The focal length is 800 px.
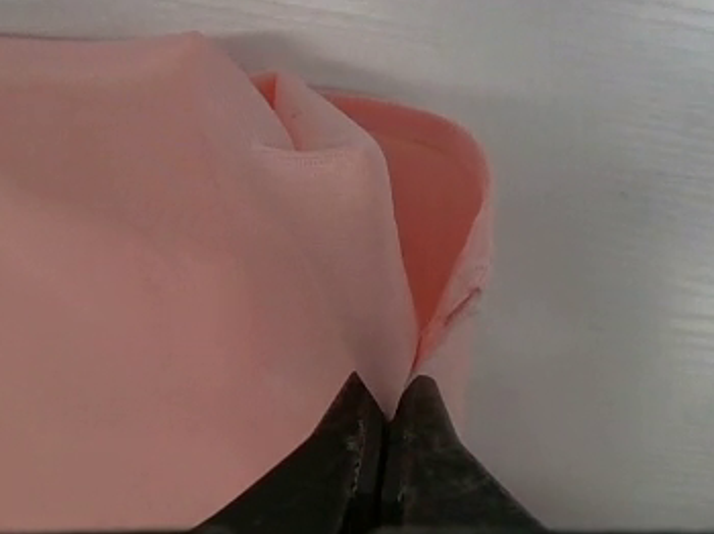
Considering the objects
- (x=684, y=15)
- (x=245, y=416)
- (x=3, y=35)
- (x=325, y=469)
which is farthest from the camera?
(x=245, y=416)

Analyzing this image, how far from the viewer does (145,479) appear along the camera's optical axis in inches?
10.02

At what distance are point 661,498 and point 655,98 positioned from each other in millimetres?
124

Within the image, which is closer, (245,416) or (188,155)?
(188,155)

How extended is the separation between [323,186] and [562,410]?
102 mm

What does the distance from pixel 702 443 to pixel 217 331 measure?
148mm

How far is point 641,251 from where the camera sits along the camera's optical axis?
0.704 feet

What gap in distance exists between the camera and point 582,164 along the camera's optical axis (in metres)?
0.209

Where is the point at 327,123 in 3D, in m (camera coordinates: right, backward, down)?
(-0.007, -0.204, -0.036)

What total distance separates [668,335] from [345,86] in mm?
114

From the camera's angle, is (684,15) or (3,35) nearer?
(684,15)

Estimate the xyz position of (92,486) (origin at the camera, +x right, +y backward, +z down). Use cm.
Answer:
(-8.3, -25.8, 7.0)

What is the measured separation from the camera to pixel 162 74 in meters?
0.206

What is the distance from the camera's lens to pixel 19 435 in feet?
0.835

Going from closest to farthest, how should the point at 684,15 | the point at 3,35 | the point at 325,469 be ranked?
the point at 325,469
the point at 684,15
the point at 3,35

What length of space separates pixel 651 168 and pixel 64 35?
0.156 meters

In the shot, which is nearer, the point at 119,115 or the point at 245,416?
the point at 119,115

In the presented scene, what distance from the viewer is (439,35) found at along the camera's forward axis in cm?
20.2

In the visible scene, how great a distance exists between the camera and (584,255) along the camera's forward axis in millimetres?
217

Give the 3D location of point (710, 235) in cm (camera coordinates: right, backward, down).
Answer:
(9.7, -21.1, -0.9)

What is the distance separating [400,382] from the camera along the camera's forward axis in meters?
0.134

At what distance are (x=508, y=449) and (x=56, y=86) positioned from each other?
0.162 meters

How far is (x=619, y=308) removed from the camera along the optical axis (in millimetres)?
221
